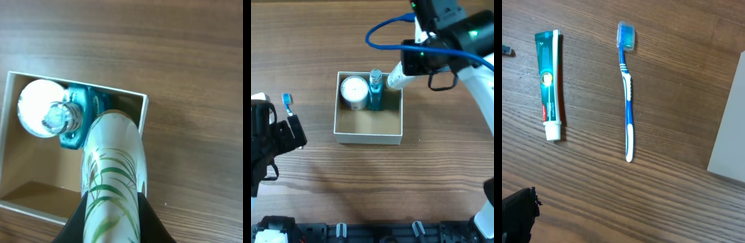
Query: Would a 470 millimetres advance of the TCP along its approach vector fall short of the toothbrush at [627, 94]?
Result: Nope
Query: sideways offset the toothbrush at [627, 94] vs gripper
Result: 18 millimetres to the left
